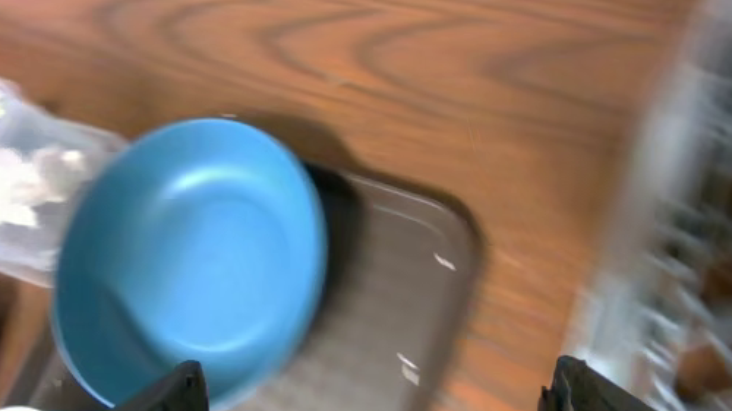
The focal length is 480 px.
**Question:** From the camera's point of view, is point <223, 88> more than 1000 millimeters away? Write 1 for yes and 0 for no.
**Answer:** 0

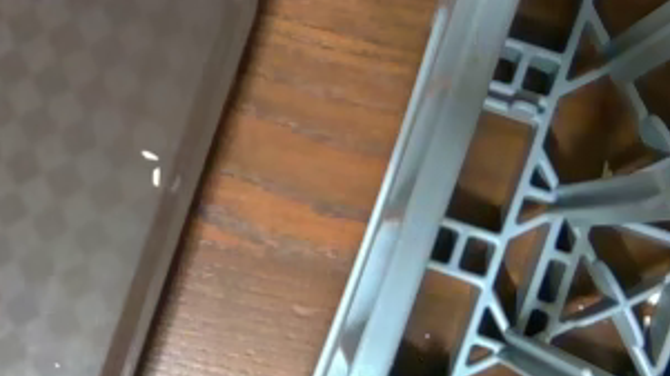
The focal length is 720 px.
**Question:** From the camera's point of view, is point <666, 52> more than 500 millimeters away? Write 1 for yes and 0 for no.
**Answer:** 0

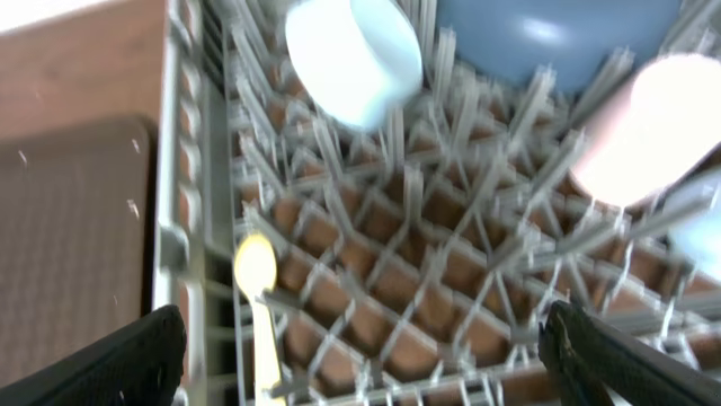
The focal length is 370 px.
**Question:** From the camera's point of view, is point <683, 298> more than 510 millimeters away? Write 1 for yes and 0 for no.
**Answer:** 0

